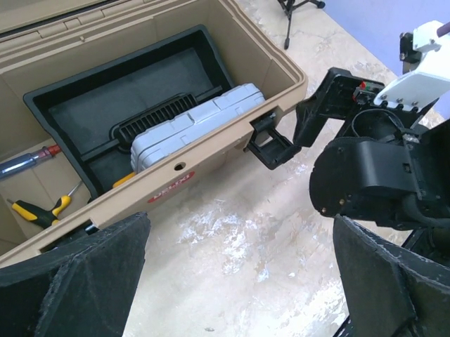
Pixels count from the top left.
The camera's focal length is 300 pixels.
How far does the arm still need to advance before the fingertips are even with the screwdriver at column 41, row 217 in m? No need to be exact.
~0.16 m

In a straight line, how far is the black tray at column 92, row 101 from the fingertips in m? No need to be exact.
~0.40 m

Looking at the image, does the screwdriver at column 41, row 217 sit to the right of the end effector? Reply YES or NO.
NO

